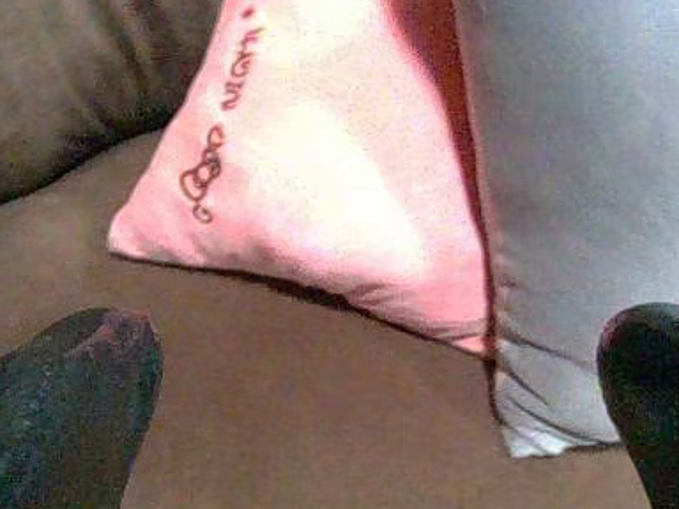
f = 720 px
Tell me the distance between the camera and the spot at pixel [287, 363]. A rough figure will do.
~46 centimeters
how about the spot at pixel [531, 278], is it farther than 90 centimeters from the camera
no
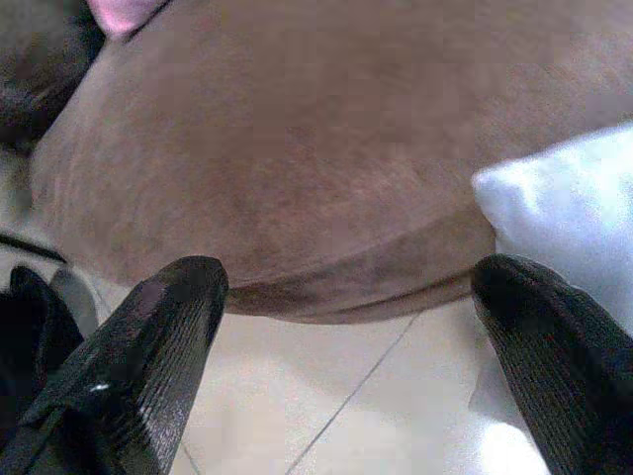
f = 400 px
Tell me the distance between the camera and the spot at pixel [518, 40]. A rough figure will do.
~22 centimeters
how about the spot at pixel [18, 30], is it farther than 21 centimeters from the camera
yes
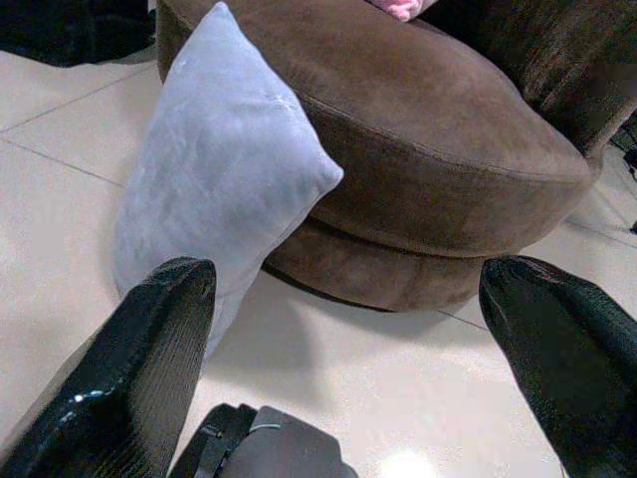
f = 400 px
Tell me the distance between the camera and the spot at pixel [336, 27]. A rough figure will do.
~52 centimeters
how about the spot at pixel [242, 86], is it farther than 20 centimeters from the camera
yes
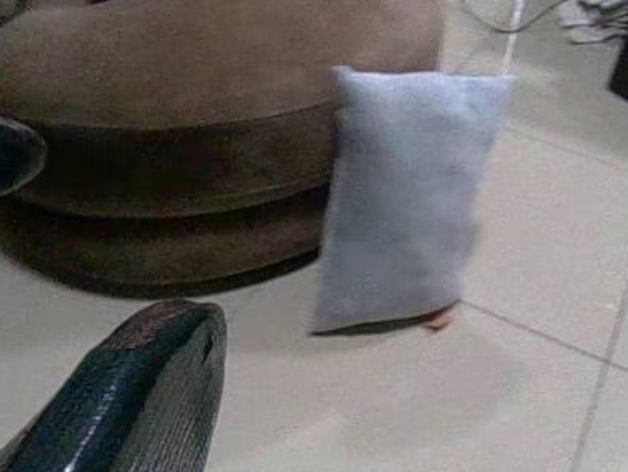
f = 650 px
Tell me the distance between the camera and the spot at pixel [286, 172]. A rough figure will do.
~93 centimeters
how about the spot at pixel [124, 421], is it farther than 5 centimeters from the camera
yes
